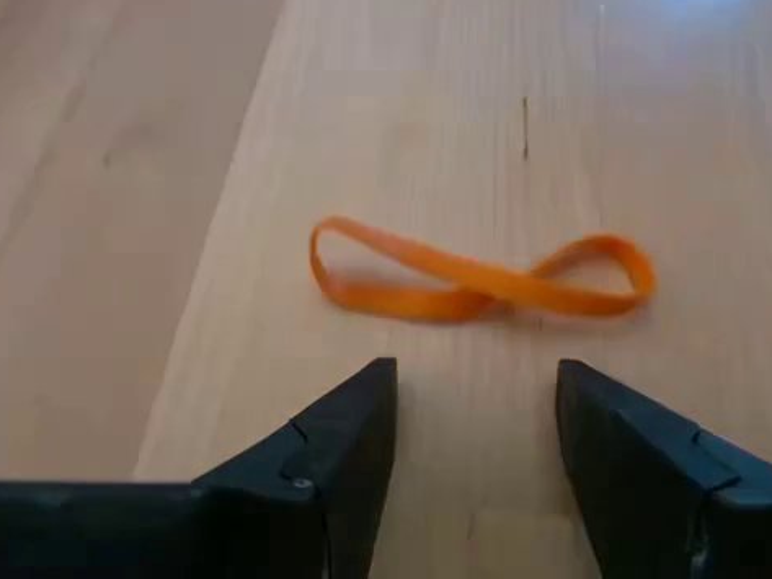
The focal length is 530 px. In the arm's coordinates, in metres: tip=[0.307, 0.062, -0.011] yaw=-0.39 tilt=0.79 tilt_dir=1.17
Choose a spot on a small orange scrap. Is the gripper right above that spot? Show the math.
Small orange scrap: at (493, 284)
Spot straight below the gripper: (479, 382)
Error right in the picture ≈ 0.004 m
Error up in the picture ≈ 0.020 m
Picture right, in the arm's axes = (cos(yaw), sin(yaw)) = (cos(-0.39), sin(-0.39)) = (0.925, -0.380)
Picture up, in the arm's axes = (-sin(yaw), cos(yaw)) = (0.380, 0.925)
Move = error right · picture right + error up · picture up = 0.004 · (0.925, -0.380) + 0.020 · (0.380, 0.925) = (0.011, 0.017) m
New position = tip + move = (0.307, 0.062) + (0.011, 0.017) = (0.318, 0.079) m
Length of the move = √(0.011² + 0.017²) = 0.02025 m
Lined up (within 0.02 m)? 0.02025 ≥ 0.02, so no
